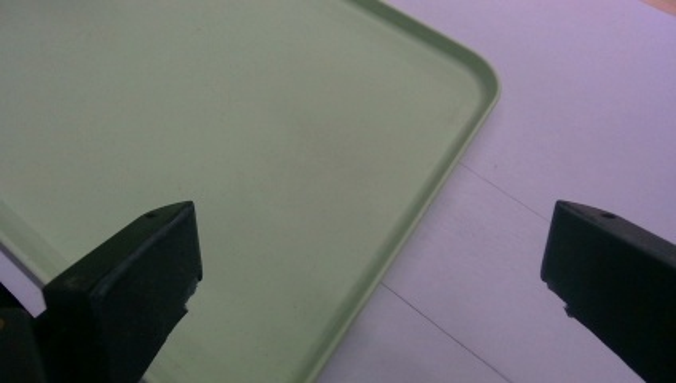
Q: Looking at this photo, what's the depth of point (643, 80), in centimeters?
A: Approximately 25.3 centimeters.
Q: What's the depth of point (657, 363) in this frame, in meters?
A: Somewhere near 0.066 meters.
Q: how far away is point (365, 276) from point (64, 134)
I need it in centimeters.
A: They're about 18.4 centimeters apart.
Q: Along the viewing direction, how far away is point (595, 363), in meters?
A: The camera is 0.171 meters from point (595, 363).
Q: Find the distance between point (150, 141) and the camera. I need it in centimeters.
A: Around 19.8 centimeters.
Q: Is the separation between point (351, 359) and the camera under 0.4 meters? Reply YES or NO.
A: YES.
